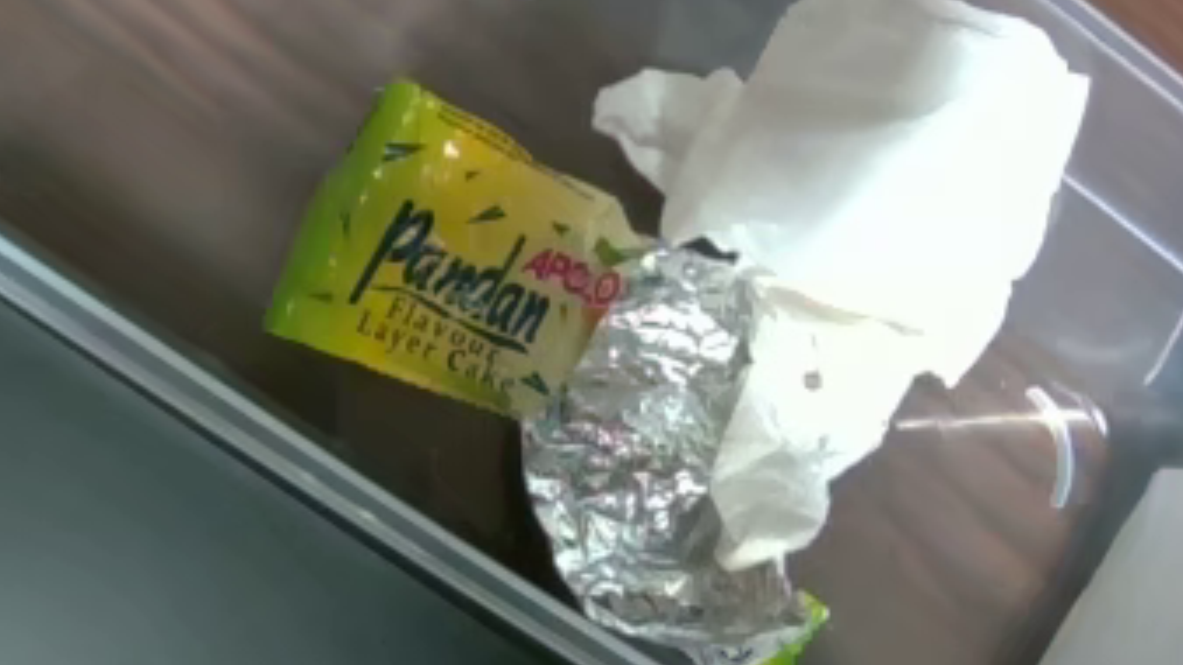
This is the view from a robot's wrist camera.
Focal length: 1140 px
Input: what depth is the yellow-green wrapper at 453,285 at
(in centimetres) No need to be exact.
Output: Approximately 23 cm.
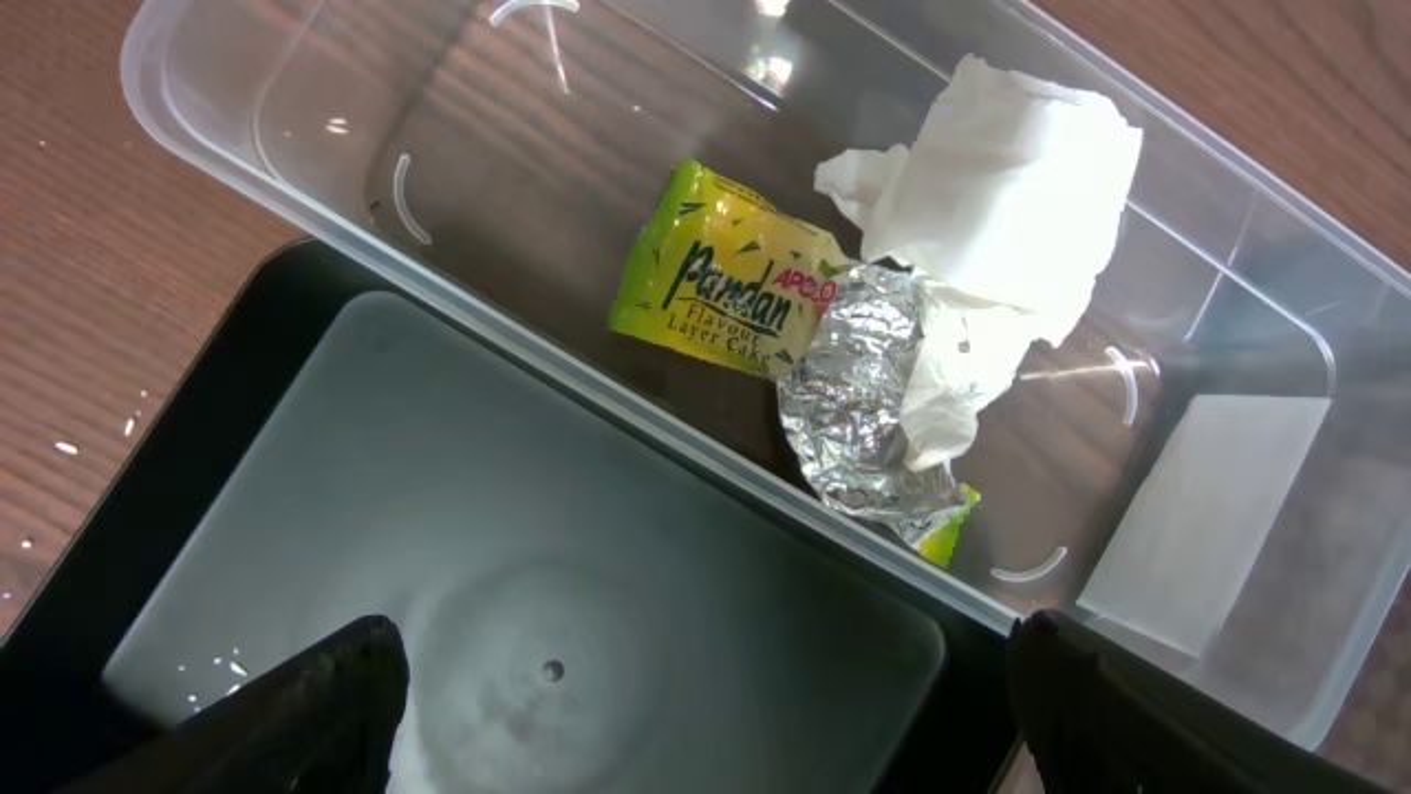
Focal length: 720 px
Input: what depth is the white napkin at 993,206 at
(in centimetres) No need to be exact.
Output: Approximately 20 cm.
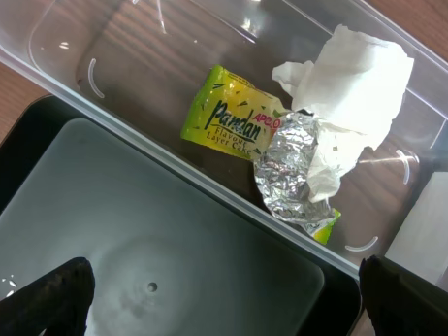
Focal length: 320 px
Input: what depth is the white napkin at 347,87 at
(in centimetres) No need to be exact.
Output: Approximately 20 cm.
